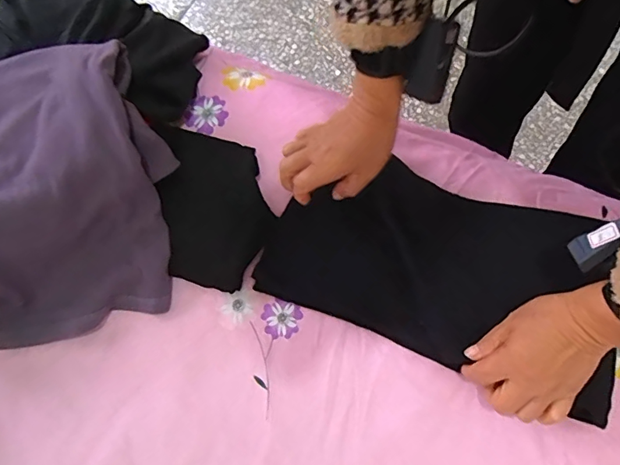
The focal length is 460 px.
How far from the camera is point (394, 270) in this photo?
1.702ft

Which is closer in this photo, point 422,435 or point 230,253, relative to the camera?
point 422,435

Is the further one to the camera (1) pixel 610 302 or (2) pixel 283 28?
(2) pixel 283 28

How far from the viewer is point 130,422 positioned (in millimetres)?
496

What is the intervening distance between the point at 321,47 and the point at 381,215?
926 mm

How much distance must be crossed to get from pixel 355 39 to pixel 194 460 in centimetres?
43.8

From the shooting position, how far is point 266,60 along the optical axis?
4.277ft

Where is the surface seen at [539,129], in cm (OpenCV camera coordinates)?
(58.3, -26.2, 113.7)

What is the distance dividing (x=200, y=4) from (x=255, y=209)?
110.0cm

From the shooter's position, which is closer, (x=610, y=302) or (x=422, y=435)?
(x=610, y=302)

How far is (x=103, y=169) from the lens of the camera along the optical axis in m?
0.484

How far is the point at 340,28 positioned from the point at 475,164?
26.6 centimetres

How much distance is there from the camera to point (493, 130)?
28.28 inches

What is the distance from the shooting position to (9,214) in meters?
0.473

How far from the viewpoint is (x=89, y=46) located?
526mm

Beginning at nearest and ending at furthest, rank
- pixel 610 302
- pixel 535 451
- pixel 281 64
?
pixel 610 302, pixel 535 451, pixel 281 64

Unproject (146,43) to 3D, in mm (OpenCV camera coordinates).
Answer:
(-207, -240, 589)

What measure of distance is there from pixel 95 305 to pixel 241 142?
257 mm

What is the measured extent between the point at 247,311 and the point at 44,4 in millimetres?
477

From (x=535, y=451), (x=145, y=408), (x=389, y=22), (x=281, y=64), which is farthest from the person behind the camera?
(x=281, y=64)

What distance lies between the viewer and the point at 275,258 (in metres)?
0.531

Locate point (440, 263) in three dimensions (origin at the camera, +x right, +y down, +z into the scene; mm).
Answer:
(147, 35, 510)

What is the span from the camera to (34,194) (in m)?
0.478
